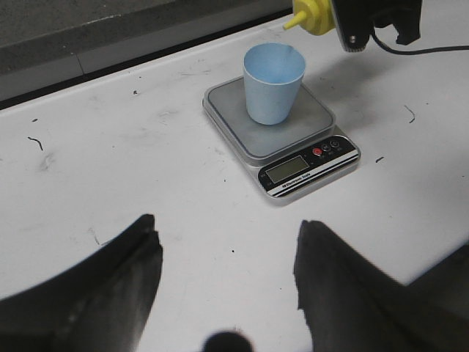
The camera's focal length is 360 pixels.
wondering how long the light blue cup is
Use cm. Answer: Roughly 10.1 cm.
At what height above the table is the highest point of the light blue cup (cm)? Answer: It reaches 12.2 cm.
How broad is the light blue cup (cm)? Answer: Somewhere near 6.6 cm.
